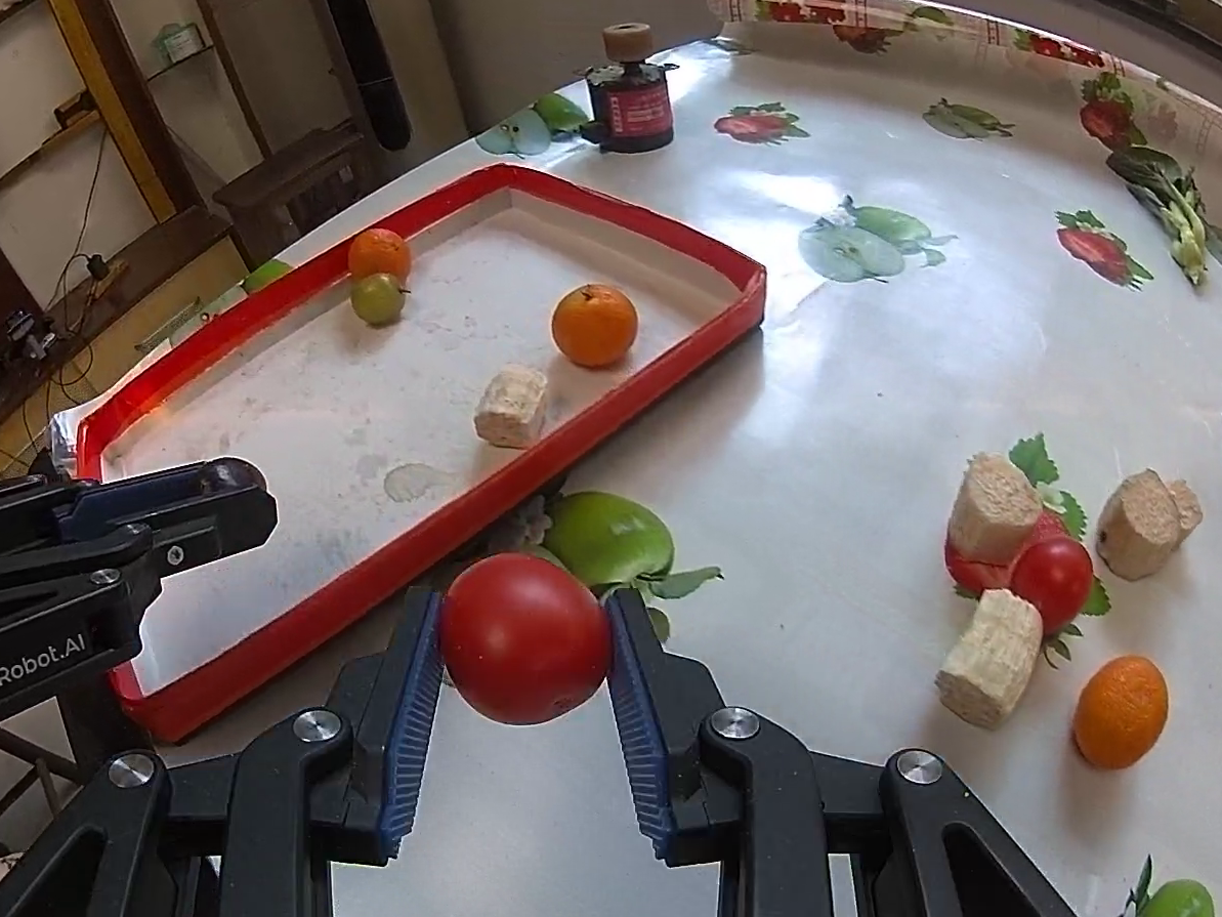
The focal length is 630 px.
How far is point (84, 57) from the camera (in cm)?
127.5
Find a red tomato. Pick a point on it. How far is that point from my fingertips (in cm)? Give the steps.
Where the fingertips would meet: pixel (524, 617), depth ≈ 12.9 cm
Red tomato: pixel (522, 632), depth ≈ 10.4 cm
Forward = object depth − fingertip depth = 10.4 − 12.9 = -2.5 cm
Right of the fingertips ≈ -0.1 cm
Down from the fingertips ≈ -0.4 cm
Distance = √(forward² + right² + down²) = √((-2.5)² + (-0.1)² + (-0.4)²) = 2.5 cm
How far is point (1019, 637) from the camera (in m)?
0.132
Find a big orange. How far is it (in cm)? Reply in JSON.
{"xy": [375, 253], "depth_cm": 32.2}
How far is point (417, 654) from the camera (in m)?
0.096
